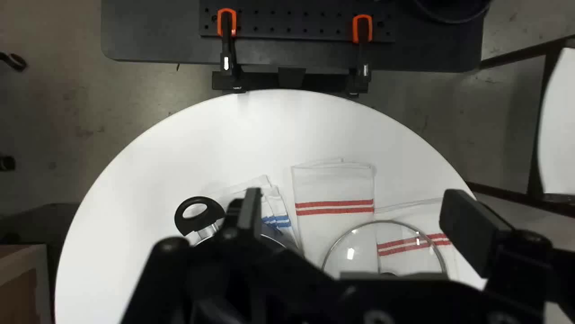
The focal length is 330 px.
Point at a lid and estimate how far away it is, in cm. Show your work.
Pixel: (384, 248)
Edge pixels: (329, 249), (436, 246)
Span in pixels = √((436 − 329)² + (249 − 246)²) = 107 px
True span ≈ 20.8 cm
Distance from the camera = focal length × true span ÷ span in pixels = 330 × 20.8 ÷ 107 = 64.1 cm
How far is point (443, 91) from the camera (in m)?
1.384
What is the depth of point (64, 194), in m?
1.399
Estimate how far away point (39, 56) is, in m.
1.358
